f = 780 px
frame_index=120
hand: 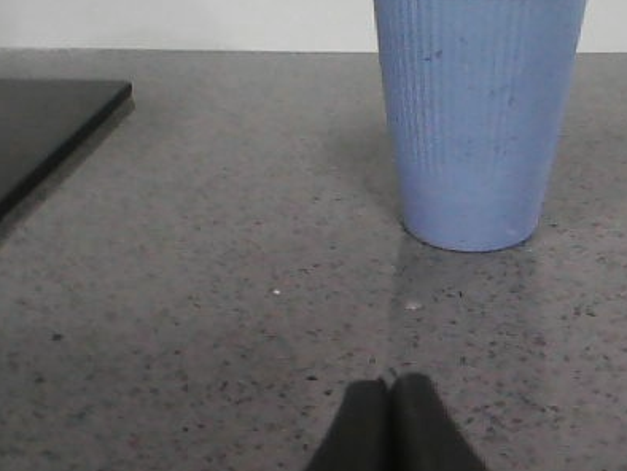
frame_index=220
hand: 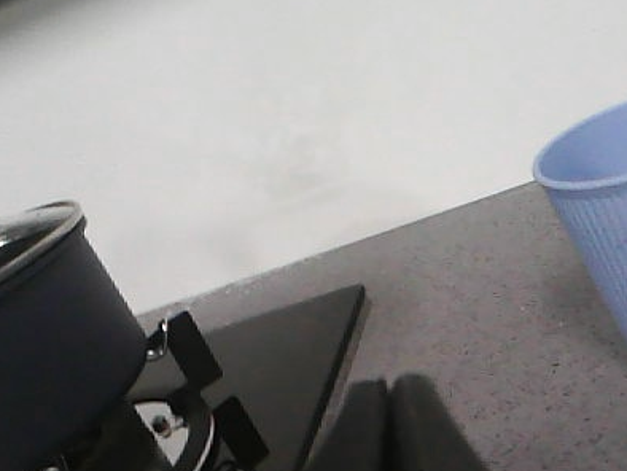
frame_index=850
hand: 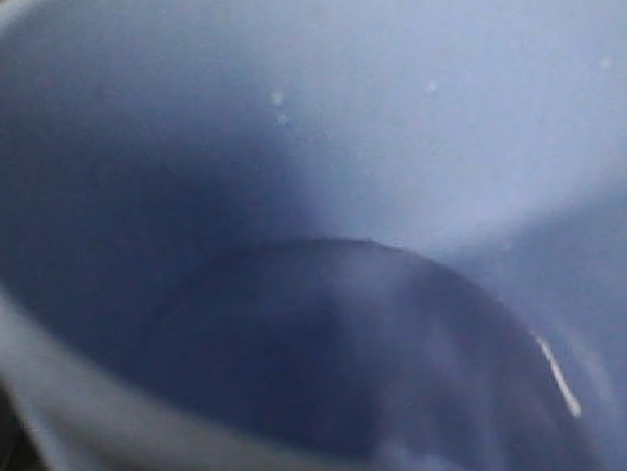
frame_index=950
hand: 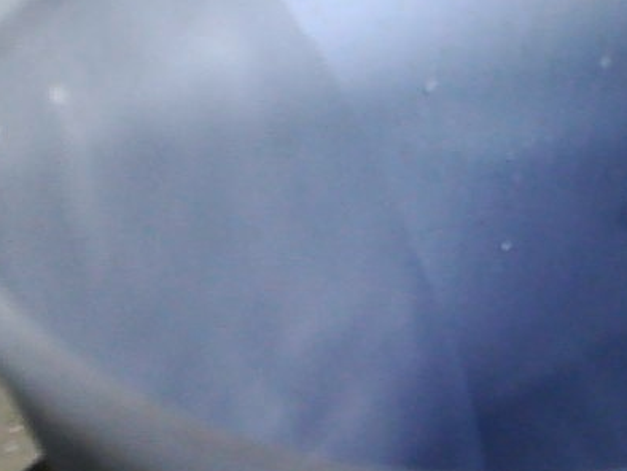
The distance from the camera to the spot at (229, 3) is 9.1 cm.
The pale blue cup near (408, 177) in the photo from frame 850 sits 11.1 cm from the camera.
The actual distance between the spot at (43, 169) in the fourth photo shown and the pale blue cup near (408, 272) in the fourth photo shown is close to 5.5 cm.
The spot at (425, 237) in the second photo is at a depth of 58.4 cm.
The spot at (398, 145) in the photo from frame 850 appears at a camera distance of 10.8 cm.
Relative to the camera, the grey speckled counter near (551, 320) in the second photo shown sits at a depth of 41.0 cm.
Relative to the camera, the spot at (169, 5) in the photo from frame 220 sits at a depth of 59.1 cm.
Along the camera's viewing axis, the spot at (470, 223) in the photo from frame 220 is 57.2 cm out.
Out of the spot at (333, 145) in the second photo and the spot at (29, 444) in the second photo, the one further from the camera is the spot at (333, 145) in the second photo.
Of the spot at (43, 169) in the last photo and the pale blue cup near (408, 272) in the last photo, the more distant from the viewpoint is the pale blue cup near (408, 272) in the last photo.
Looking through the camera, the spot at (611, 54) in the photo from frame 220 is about 53.6 cm away.
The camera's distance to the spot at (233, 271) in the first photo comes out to 30.0 cm.
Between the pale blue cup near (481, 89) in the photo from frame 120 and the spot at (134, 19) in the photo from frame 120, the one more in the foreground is the pale blue cup near (481, 89) in the photo from frame 120.
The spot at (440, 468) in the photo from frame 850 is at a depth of 10.7 cm.
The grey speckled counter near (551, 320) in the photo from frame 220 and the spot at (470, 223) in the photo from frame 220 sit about 17.2 cm from each other.
